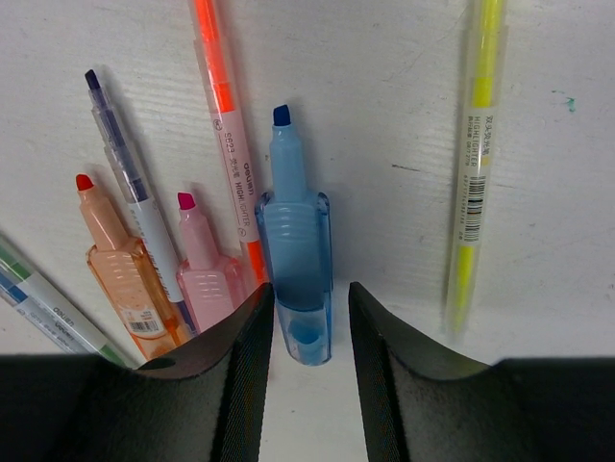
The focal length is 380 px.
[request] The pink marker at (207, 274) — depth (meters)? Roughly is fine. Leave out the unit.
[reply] 0.15
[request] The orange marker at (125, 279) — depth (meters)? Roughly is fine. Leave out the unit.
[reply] 0.16
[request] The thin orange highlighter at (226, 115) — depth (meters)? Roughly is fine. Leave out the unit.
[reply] 0.12
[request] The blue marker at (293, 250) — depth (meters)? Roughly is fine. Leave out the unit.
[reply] 0.13
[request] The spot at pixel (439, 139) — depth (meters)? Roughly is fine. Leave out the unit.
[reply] 0.12
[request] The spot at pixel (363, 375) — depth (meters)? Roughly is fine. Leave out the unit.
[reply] 0.10
